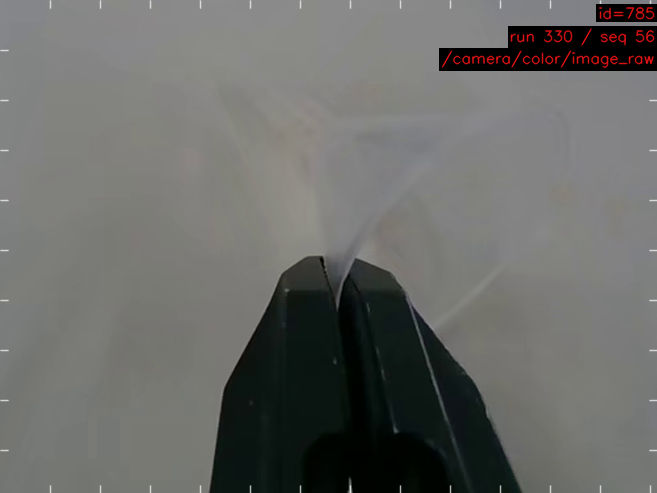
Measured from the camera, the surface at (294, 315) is 6.9 centimetres away.
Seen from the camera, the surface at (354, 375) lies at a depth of 6.7 centimetres.
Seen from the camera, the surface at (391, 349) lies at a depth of 6.6 centimetres.
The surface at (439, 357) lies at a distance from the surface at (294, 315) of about 1.9 centimetres.
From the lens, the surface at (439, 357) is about 6.7 centimetres away.
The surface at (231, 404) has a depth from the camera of 6.2 centimetres.
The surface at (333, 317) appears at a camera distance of 7.0 centimetres.
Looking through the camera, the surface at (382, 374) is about 6.2 centimetres away.
